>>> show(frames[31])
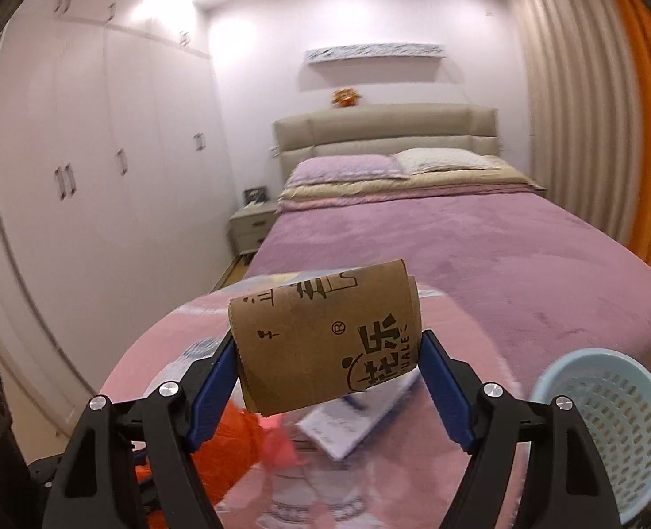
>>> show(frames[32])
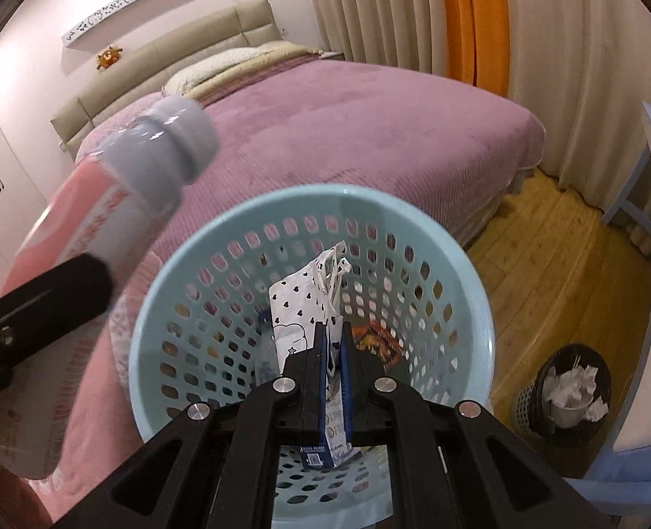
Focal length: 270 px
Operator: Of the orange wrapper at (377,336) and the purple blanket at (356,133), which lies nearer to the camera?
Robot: orange wrapper
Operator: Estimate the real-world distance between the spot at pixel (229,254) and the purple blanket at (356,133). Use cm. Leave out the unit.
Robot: 52
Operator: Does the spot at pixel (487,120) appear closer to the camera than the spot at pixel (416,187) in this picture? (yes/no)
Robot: No
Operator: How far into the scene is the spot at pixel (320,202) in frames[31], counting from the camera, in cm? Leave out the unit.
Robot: 157
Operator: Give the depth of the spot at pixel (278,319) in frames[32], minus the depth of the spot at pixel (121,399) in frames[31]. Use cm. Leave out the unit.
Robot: -14
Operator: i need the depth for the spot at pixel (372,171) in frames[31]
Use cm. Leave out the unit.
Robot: 159
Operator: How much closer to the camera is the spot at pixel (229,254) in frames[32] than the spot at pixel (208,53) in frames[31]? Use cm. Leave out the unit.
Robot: 147
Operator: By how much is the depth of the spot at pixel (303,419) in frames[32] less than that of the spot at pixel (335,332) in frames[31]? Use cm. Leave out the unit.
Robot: 4
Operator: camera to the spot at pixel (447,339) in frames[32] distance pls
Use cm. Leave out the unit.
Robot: 18
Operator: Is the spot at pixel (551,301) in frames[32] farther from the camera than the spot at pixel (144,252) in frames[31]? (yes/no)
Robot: No
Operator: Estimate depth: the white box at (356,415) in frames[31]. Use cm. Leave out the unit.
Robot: 21
